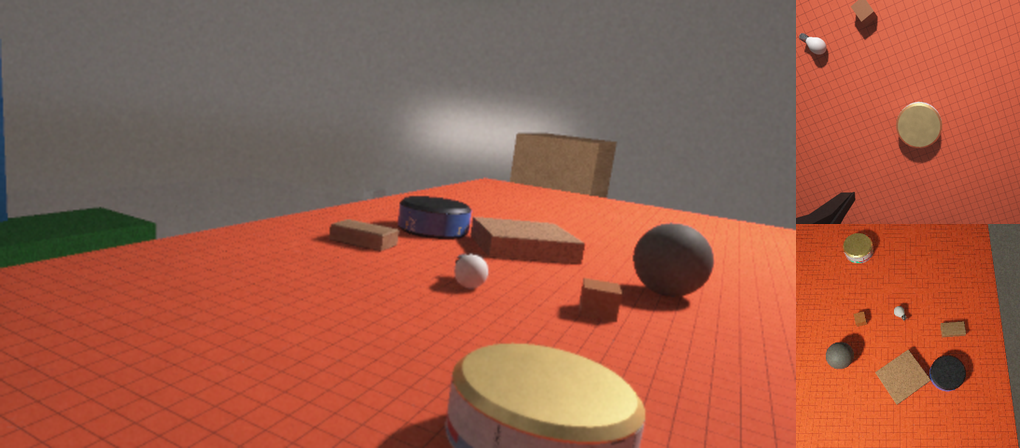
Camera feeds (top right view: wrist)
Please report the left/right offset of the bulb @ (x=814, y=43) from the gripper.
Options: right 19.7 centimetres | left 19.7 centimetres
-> left 19.7 centimetres
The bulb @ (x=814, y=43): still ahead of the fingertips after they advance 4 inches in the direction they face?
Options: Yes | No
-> Yes
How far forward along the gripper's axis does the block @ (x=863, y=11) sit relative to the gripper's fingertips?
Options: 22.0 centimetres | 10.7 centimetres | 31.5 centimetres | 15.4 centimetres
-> 22.0 centimetres
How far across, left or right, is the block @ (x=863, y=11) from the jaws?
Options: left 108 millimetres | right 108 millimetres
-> left 108 millimetres
